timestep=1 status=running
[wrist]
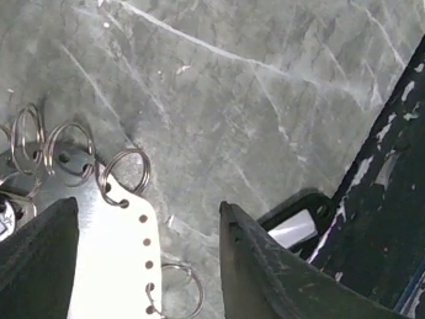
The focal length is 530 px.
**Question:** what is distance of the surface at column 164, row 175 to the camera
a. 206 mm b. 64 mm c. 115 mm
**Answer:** a. 206 mm

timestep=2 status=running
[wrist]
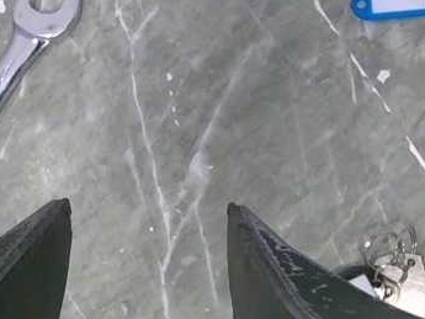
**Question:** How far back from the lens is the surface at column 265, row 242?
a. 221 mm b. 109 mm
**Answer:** b. 109 mm

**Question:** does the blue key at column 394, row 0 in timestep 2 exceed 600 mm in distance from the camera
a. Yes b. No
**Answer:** b. No

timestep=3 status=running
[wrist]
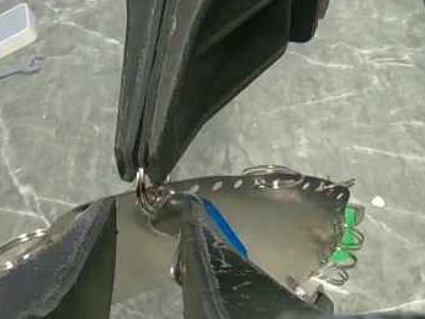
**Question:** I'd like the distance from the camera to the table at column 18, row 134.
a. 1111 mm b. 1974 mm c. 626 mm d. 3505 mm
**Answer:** c. 626 mm

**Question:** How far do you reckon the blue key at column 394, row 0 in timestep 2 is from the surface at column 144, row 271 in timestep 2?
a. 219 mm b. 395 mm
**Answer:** a. 219 mm

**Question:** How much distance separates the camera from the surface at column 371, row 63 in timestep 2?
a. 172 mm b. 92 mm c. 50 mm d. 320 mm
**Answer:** d. 320 mm

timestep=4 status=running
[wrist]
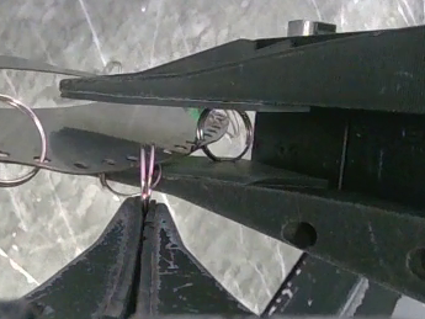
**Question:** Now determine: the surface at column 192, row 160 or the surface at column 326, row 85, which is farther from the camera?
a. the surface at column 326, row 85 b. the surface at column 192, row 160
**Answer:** b. the surface at column 192, row 160

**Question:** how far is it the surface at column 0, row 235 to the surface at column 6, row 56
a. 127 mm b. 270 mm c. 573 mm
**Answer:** a. 127 mm

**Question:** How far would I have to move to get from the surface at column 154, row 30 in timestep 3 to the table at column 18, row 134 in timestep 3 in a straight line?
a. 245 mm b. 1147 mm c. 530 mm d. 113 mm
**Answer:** c. 530 mm

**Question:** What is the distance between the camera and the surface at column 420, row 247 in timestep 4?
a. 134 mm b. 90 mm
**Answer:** a. 134 mm

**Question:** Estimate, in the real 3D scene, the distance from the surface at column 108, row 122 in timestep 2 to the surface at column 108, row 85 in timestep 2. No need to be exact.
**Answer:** 25 mm

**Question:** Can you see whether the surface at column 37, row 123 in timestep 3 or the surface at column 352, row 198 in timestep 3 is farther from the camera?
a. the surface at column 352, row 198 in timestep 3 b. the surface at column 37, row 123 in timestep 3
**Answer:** b. the surface at column 37, row 123 in timestep 3

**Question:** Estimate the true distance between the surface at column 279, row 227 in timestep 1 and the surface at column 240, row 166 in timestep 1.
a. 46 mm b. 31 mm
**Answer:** b. 31 mm

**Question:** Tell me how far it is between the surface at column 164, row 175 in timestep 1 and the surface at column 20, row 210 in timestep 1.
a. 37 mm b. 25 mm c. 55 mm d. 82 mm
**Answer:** c. 55 mm

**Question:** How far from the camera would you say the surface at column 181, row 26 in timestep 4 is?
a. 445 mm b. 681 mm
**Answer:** a. 445 mm

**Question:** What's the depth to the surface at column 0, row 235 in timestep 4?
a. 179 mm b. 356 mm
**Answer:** b. 356 mm

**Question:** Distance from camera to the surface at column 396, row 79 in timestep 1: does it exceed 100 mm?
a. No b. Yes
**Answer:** b. Yes

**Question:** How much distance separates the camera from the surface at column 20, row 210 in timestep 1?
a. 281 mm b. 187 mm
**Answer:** b. 187 mm

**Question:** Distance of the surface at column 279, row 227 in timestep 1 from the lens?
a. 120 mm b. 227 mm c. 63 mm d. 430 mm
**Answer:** b. 227 mm

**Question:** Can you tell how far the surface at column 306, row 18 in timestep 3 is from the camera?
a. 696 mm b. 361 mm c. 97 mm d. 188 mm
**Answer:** d. 188 mm

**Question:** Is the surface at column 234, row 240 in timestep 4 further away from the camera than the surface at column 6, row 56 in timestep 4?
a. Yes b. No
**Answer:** a. Yes

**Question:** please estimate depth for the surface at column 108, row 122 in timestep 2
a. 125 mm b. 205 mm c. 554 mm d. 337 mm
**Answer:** d. 337 mm

